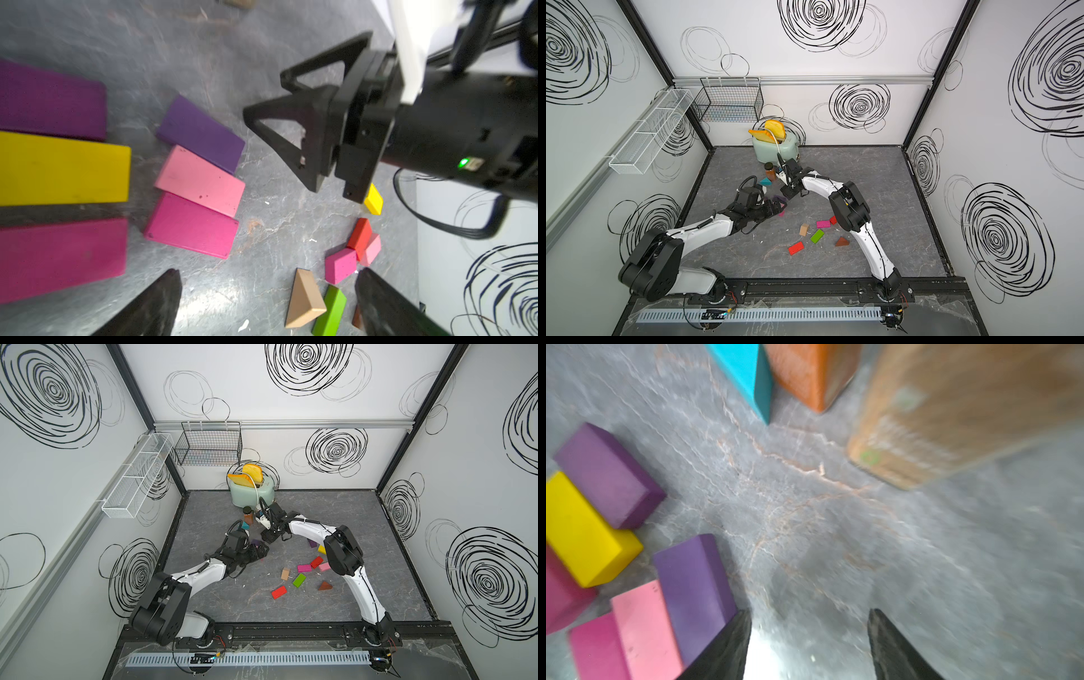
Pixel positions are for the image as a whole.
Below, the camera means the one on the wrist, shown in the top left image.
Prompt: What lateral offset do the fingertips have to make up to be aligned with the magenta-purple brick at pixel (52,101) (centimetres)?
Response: left by 10.3 centimetres

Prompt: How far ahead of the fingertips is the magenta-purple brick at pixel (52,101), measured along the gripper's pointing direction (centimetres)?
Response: 3.2 centimetres

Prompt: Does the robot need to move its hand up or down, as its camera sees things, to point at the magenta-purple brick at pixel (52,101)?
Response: up

